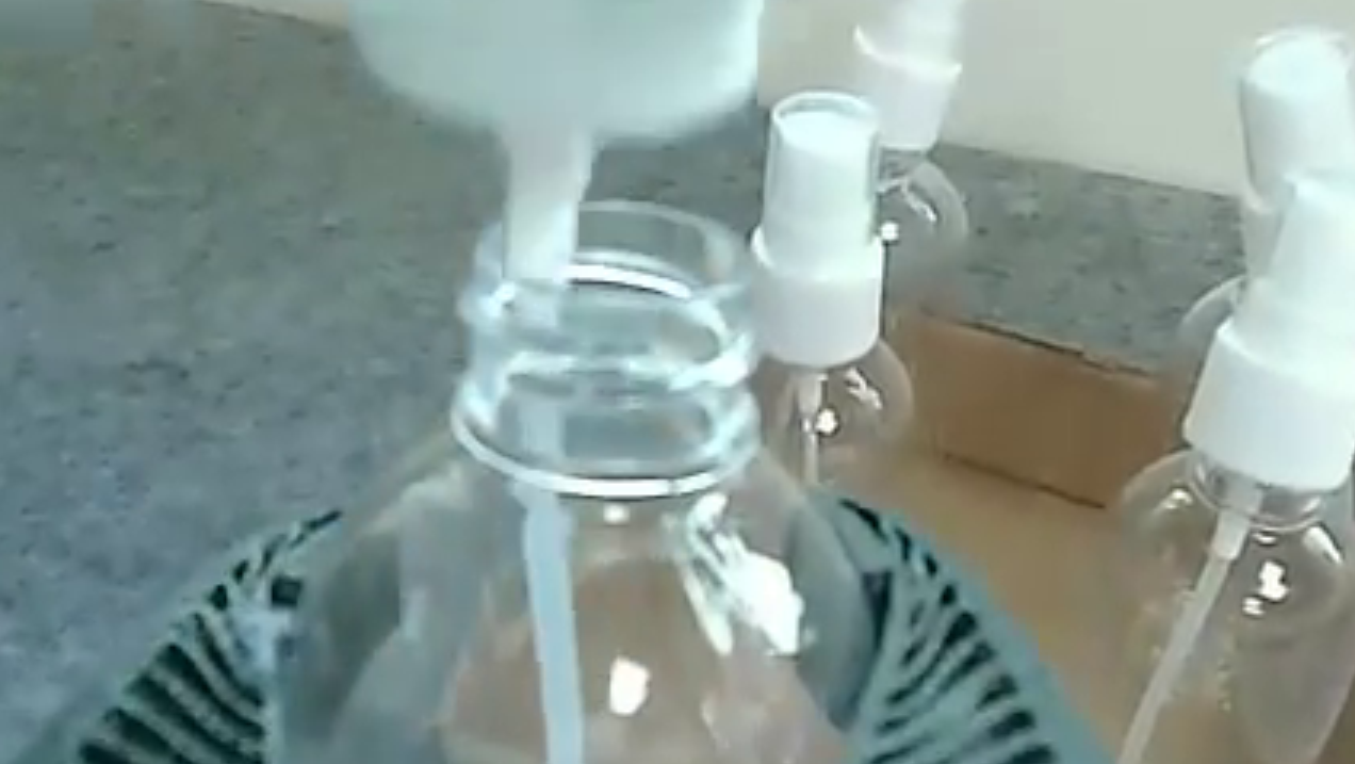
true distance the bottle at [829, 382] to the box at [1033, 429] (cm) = 11.9
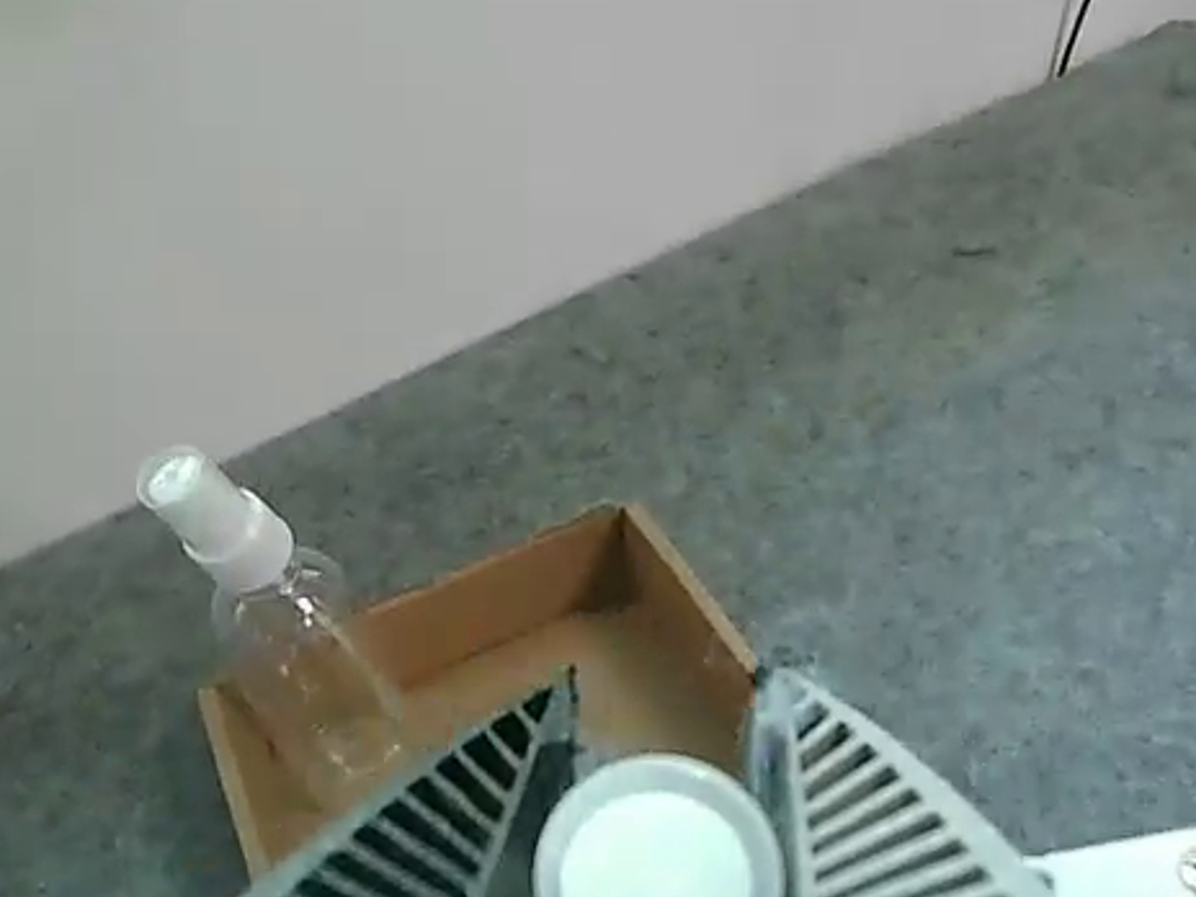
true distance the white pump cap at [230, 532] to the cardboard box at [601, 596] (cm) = 15.6
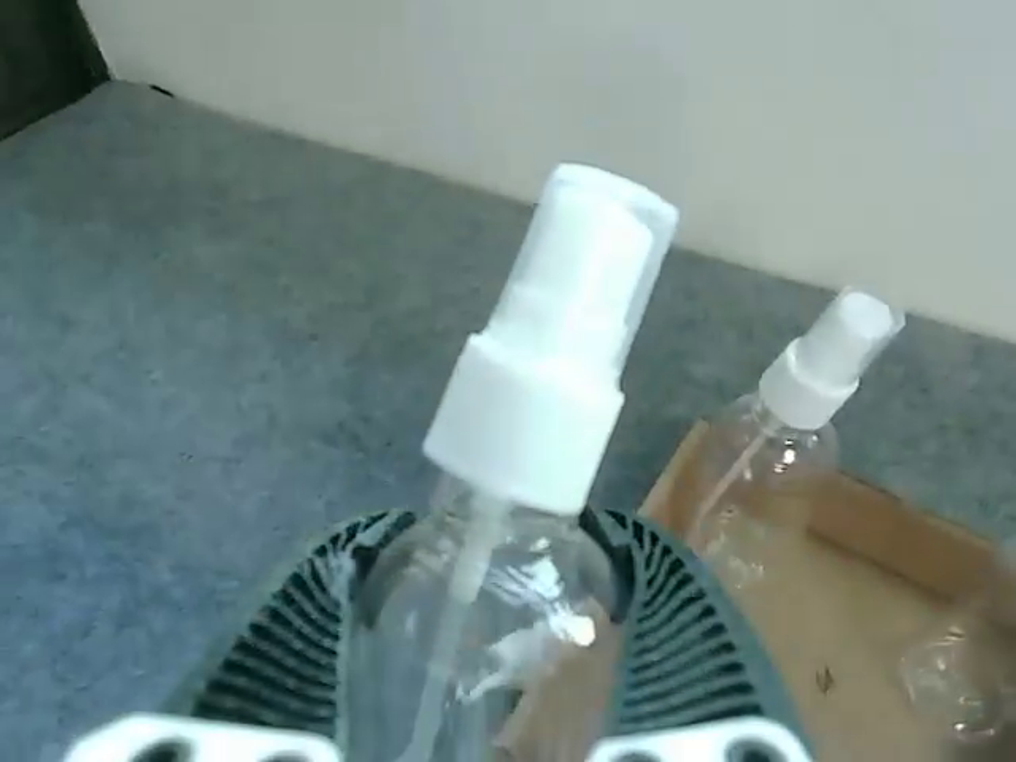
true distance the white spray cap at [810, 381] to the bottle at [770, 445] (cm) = 3.3
